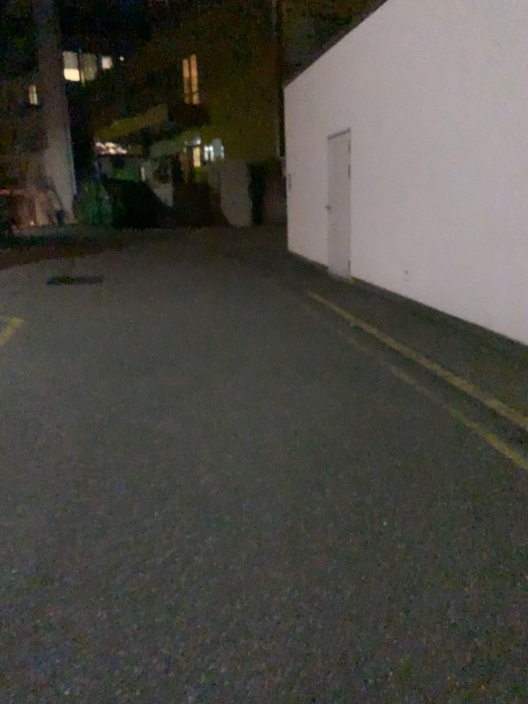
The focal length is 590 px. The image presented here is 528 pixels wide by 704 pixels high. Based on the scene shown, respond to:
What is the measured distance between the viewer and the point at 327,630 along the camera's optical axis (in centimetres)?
192

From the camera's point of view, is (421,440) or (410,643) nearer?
(410,643)

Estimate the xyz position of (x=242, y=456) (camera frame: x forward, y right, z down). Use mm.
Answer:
(3180, -113, 608)

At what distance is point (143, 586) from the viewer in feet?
7.02

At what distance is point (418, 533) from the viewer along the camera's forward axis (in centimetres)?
245

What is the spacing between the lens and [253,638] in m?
1.89

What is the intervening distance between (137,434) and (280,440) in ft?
2.79

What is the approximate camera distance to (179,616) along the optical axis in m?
1.99

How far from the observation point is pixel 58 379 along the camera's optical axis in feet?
14.7

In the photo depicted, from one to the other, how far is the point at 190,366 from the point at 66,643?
2975 mm

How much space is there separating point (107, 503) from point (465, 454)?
1.88m

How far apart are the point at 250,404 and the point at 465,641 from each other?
2.25m

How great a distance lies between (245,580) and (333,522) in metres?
0.53

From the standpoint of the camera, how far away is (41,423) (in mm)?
3682

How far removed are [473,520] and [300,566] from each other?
843mm

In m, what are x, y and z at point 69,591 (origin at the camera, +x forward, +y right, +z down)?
(2.12, -0.70, 0.89)

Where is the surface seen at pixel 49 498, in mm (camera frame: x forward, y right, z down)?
(2775, -1008, 725)

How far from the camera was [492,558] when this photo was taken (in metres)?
2.30

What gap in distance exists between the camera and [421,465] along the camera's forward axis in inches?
121
